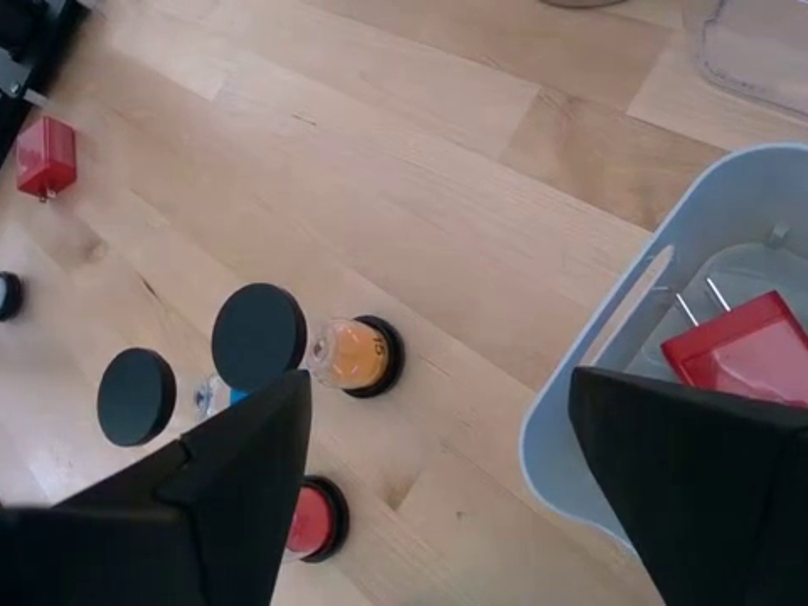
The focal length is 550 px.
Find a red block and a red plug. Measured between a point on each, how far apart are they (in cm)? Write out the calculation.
Red block: at (46, 142), depth ≈ 47.3 cm
Red plug: at (744, 354), depth ≈ 20.2 cm
Offset across the image ≈ 46.5 cm
Depth offset = 47.3 - 20.2 = 27.1 cm
Distance = sqrt(offset across the image^2 + depth offset^2) = sqrt(46.5^2 + 27.1^2) = 53.8 cm
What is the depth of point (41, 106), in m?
0.534
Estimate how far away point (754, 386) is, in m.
0.198
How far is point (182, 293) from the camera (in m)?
0.393
